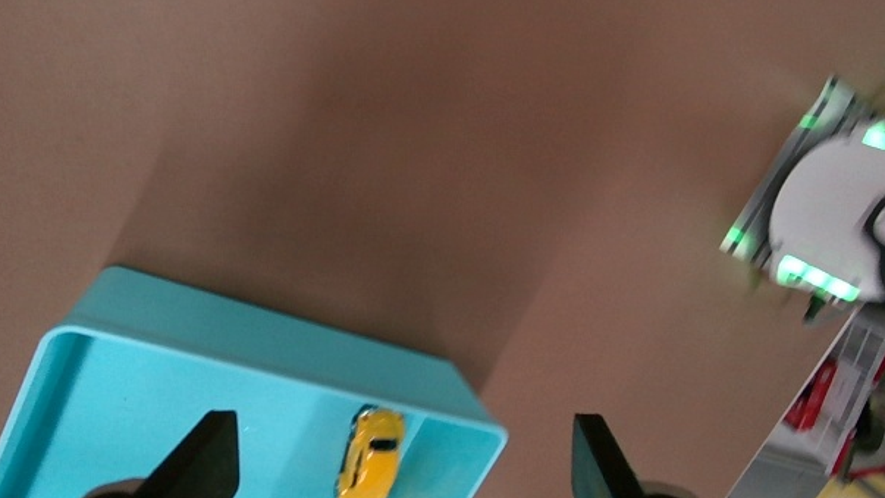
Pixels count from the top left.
depth of the yellow beetle car	48.7 cm
lateral correction for the yellow beetle car	left: 5.4 cm
